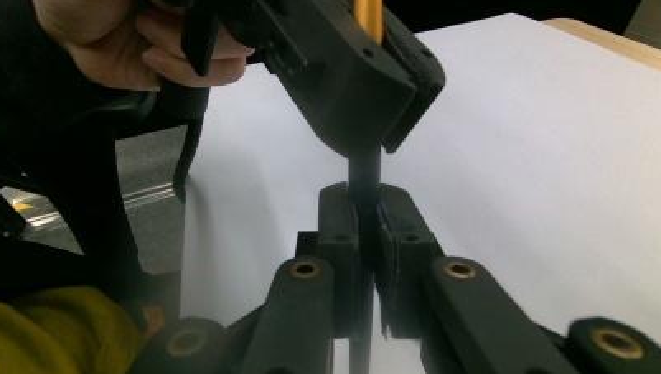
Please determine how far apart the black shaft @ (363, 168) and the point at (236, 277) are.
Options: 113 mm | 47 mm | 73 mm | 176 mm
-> 176 mm
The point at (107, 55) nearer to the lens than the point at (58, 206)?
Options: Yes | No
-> Yes
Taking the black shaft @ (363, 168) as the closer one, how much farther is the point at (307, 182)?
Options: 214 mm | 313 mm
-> 214 mm
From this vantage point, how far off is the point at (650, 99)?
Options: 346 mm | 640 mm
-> 346 mm
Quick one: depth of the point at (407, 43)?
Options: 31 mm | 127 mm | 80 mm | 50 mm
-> 80 mm
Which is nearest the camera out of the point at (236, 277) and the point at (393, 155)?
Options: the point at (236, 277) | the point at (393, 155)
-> the point at (236, 277)
